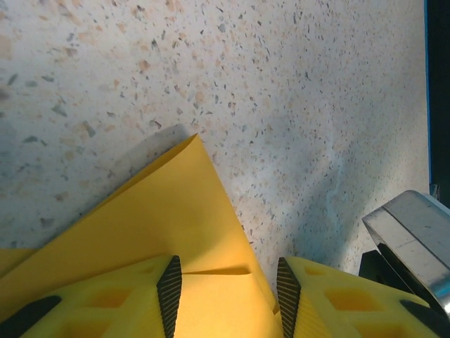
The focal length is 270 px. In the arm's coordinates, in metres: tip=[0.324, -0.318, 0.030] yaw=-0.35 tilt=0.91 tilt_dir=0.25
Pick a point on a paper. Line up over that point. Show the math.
Paper: pixel (174, 209)
Where the gripper would land: (198, 258)
Error right in the image ≈ -0.012 m
Error up in the image ≈ 0.020 m
Image right, in the arm's axes = (cos(yaw), sin(yaw)) = (cos(-0.35), sin(-0.35)) = (0.939, -0.343)
Image up, in the arm's axes = (-sin(yaw), cos(yaw)) = (0.343, 0.939)
Move = error right × image right + error up × image up = -0.012 × (0.939, -0.343) + 0.020 × (0.343, 0.939) = (-0.004, 0.023) m
Target = tip + move = (0.324, -0.318) + (-0.004, 0.023) = (0.320, -0.295) m
Length of the move = √((-0.004)² + 0.023²) = 0.023 m
Lined up to begin with (within 0.02 m)? 0.023 ≥ 0.02, so no
